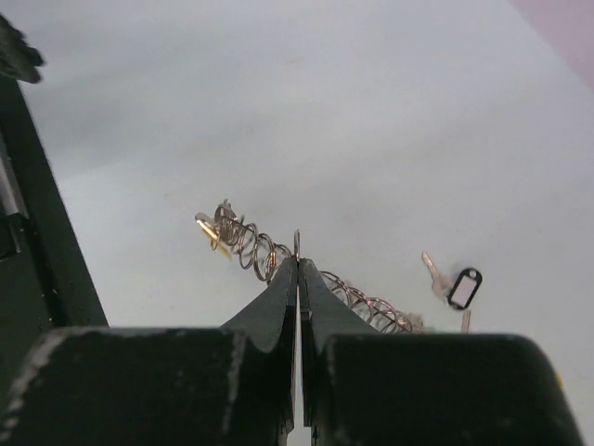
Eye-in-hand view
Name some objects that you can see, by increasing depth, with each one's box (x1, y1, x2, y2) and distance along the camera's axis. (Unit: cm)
- black key tag: [447, 268, 483, 310]; 37.0 cm
- metal key: [421, 252, 454, 303]; 38.9 cm

